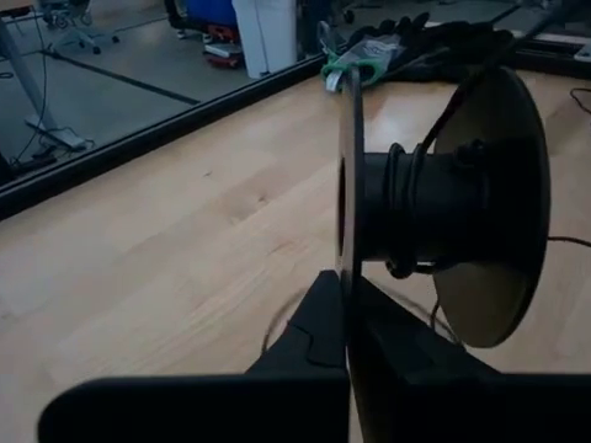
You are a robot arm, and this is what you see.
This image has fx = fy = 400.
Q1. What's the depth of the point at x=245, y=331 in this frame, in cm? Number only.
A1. 23.4

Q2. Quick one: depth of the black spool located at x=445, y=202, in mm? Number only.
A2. 102

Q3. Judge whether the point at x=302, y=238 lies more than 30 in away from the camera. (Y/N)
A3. N

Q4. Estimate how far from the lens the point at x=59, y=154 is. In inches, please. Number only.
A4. 89.2

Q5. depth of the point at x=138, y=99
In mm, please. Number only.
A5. 2849

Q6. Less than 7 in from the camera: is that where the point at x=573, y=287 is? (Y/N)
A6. N

